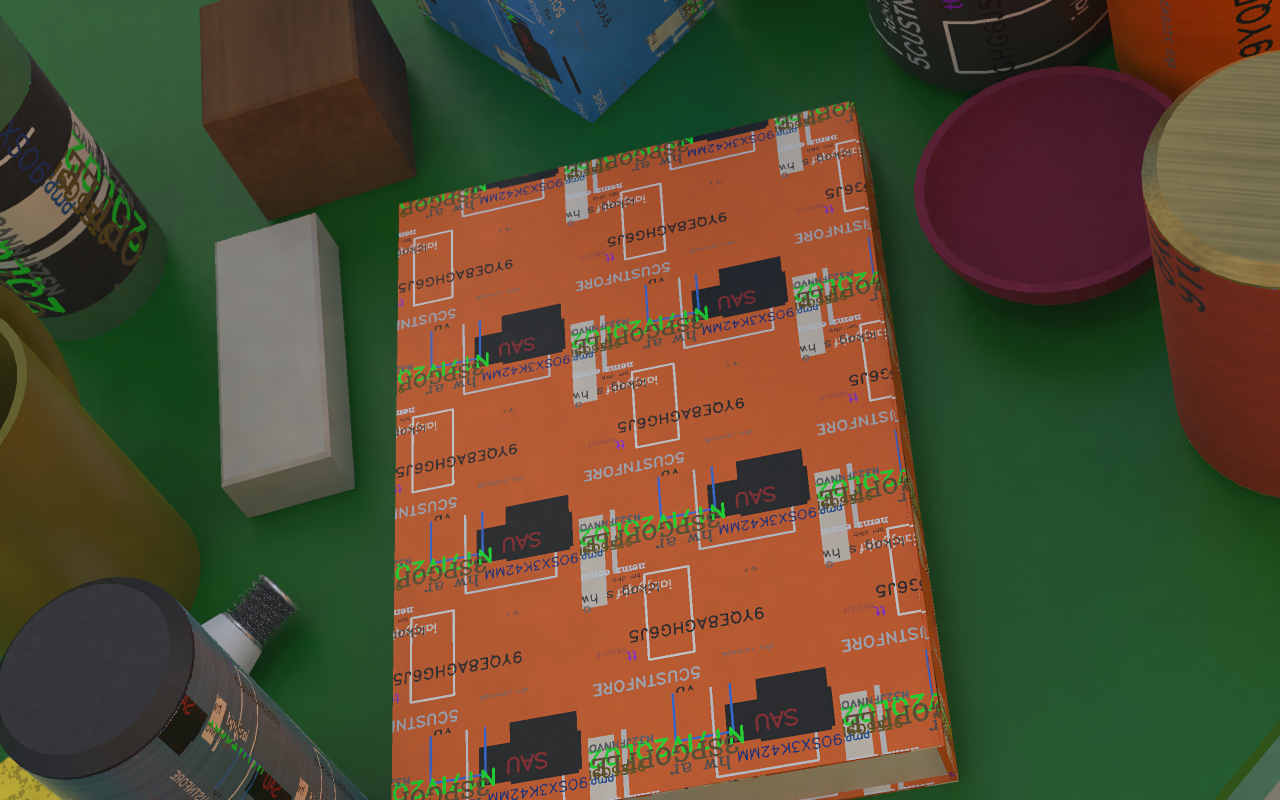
Kindly provide the distance between the point at (28, 431) and the book at (660, 484). I need it in centimetres. 17.8 centimeters
What's the 3D distance the point at (317, 84) to the block at (282, 367) in centimetres? 9.5 centimeters
What is the depth value of the point at (28, 431) in centimetres? 61.6 centimeters
How far away does the book at (660, 484) sit from the point where this was shot in centimetres? 64.5 centimeters
Range to the bowl at (1043, 185) in centimetres? 68.9 centimeters
